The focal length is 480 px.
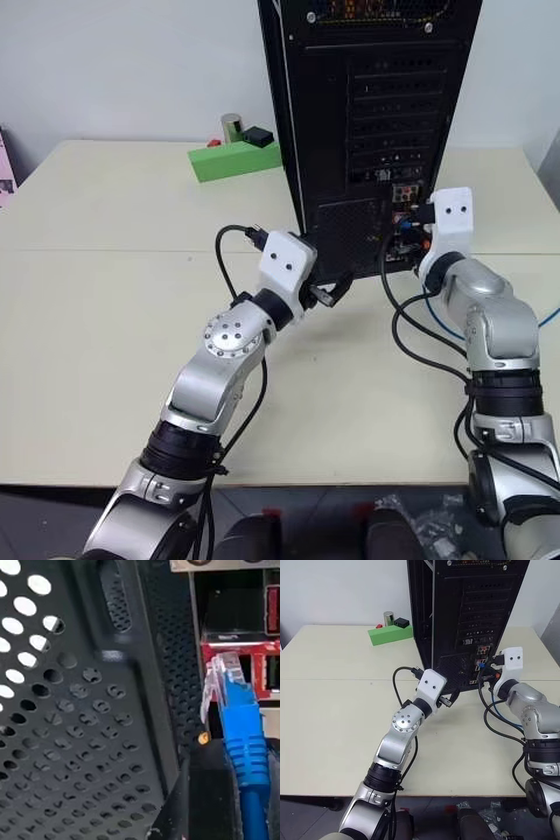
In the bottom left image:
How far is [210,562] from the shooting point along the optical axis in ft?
0.335

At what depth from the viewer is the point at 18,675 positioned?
123mm

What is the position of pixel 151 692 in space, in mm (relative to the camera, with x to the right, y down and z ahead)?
(3, -2, 123)

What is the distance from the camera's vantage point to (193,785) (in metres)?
0.073

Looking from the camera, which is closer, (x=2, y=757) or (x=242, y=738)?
(x=242, y=738)

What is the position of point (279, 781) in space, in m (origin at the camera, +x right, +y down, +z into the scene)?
(0.022, 0.013, 0.073)

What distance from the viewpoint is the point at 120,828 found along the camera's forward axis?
0.167m

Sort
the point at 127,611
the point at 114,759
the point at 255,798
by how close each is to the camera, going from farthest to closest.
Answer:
the point at 114,759 → the point at 127,611 → the point at 255,798

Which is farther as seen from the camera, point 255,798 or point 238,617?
point 238,617

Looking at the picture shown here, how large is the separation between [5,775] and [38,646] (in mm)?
58

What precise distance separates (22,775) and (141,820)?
0.137ft

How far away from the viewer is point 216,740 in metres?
0.088

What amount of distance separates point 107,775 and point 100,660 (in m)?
0.044

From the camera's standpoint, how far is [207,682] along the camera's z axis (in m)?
0.119

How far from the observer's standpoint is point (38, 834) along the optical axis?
178 millimetres

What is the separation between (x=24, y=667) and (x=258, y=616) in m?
0.059

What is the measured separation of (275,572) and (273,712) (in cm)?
3.9

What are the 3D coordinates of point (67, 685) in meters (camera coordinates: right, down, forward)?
(-0.018, -0.004, 0.123)

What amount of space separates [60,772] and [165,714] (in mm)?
43

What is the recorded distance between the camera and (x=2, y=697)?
130mm

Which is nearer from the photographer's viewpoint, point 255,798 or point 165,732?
point 255,798

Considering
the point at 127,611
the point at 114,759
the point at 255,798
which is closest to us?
the point at 255,798

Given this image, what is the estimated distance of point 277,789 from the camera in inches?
2.91
